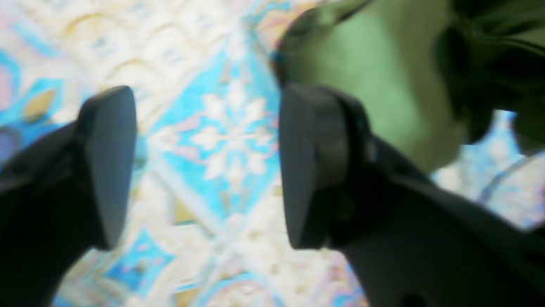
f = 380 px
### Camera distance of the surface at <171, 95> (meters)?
It's 0.194 meters away.

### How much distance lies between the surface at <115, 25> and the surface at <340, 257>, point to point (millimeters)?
approx 230 millimeters

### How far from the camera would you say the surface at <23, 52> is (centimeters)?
That's 14.5 centimeters.

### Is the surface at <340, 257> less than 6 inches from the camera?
No.

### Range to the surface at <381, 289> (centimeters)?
I'd say 8.7 centimeters.

